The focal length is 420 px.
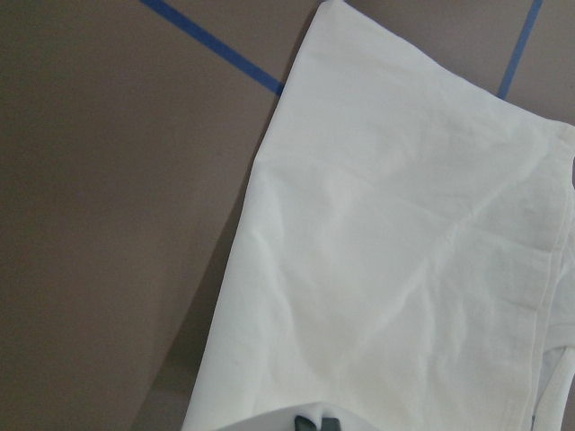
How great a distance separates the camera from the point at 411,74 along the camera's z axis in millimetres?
358

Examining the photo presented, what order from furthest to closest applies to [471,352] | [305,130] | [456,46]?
[456,46]
[471,352]
[305,130]

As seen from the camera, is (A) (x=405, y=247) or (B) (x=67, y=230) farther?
(A) (x=405, y=247)

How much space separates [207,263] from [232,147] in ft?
0.28

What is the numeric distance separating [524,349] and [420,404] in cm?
11.2

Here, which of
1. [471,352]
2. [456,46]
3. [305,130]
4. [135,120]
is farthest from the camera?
[456,46]

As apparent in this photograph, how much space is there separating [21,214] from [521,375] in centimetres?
40.7

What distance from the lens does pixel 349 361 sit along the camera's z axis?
314 mm

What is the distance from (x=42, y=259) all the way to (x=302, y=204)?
0.17 meters

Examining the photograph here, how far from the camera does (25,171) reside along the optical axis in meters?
0.26

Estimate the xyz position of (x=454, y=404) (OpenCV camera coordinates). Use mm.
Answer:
(135, 152, 340)

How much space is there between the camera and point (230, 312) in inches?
11.36

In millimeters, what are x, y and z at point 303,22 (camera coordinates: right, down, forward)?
(12, -153, 328)

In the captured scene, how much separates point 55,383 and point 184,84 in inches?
8.22

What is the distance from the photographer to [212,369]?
281 mm

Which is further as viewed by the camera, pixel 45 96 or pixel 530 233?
pixel 530 233

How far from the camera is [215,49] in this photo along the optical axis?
0.990 feet

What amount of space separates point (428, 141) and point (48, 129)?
11.26 inches

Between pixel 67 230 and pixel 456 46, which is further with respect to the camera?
pixel 456 46

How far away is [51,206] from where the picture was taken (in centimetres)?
26.0

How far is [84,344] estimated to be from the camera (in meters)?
0.26

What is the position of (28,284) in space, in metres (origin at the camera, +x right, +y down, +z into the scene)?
(-0.157, 0.040, 0.252)

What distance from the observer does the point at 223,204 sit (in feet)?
0.96
